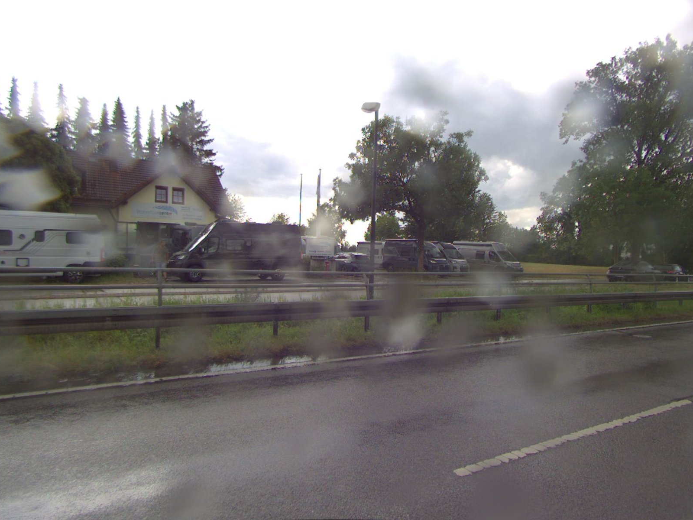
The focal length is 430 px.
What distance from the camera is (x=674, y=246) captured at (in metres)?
57.3

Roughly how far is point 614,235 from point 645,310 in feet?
121

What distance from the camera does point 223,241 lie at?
19.4 meters

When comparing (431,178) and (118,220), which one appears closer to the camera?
(431,178)

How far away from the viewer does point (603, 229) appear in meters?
42.1

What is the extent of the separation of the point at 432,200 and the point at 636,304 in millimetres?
15592

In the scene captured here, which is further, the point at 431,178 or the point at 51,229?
the point at 431,178

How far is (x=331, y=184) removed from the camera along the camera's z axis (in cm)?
2695

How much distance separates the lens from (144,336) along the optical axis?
280 inches

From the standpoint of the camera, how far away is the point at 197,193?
103ft

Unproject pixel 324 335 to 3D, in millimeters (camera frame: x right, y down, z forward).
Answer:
(-401, 1319, 7758)

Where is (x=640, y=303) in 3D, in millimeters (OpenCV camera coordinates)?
(9569, 1358, 14105)

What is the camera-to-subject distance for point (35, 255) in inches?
606

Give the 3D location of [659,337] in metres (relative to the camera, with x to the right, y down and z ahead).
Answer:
(6.59, 1.57, 9.11)

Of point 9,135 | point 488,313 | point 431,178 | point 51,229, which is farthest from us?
point 431,178

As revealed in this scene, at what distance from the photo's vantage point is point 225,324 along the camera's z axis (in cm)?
814

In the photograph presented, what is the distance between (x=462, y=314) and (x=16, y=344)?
8.96m

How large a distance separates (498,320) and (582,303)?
5.09 m

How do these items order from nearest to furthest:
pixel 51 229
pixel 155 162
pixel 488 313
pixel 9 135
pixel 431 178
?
pixel 488 313
pixel 51 229
pixel 9 135
pixel 431 178
pixel 155 162

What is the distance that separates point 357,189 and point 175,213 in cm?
1388

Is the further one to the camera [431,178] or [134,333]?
[431,178]

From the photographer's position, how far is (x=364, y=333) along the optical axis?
8.04m

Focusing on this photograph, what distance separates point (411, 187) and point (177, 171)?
16909mm
